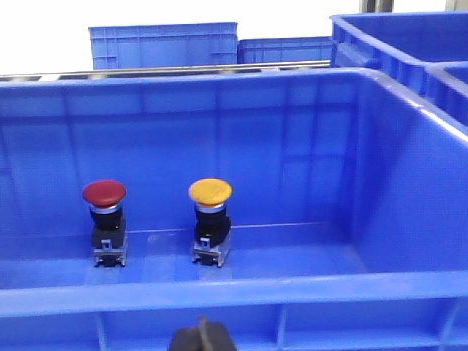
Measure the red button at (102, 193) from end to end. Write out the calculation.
True span ~ 3.8 cm
Opposite edges: (83, 197), (126, 190)
Span in the image = sqrt((126 - 83)**2 + (197 - 190)**2) = 44 px
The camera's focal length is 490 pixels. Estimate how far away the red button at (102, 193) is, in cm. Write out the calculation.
Distance from the camera = focal length * true span / span in the image = 490 * 3.8 / 44 = 42.3 cm
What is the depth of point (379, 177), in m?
0.403
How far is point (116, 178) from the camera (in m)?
0.471
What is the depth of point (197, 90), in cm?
43.1
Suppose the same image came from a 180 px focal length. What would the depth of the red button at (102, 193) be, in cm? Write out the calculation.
Distance from the camera = focal length * true span / span in the image = 180 * 3.8 / 44 = 15.5 cm
